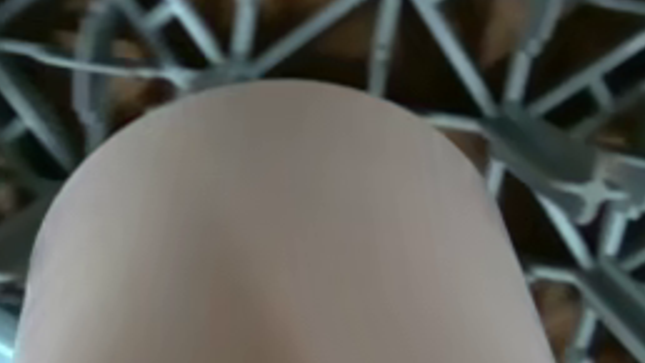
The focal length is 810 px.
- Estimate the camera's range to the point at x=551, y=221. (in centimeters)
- approx. 24cm
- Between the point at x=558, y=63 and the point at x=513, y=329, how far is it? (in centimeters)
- approx. 16cm
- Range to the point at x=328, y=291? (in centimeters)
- approx. 7cm
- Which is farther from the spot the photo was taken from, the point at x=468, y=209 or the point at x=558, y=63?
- the point at x=558, y=63
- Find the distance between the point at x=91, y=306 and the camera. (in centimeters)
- approx. 8cm
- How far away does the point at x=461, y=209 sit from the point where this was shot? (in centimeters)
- approx. 9cm
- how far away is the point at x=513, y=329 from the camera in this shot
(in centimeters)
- approx. 9cm
